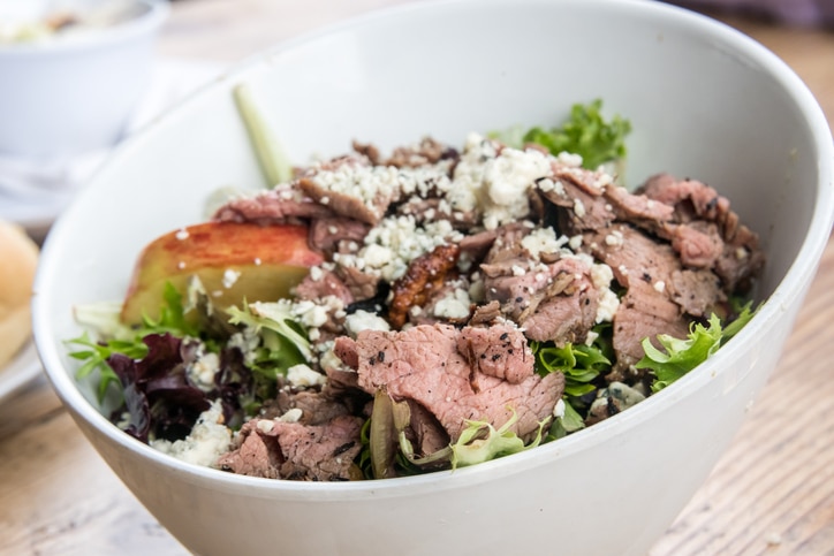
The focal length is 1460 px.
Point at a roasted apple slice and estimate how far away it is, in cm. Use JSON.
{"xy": [220, 264], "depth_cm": 46.6}
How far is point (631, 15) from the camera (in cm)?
51.2
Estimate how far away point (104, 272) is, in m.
0.491
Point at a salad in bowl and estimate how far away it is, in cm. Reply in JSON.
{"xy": [421, 304], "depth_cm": 43.4}
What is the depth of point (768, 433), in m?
0.479
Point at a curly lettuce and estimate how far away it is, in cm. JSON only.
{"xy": [688, 349], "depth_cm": 38.7}
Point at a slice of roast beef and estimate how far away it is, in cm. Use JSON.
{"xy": [453, 378], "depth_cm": 38.7}
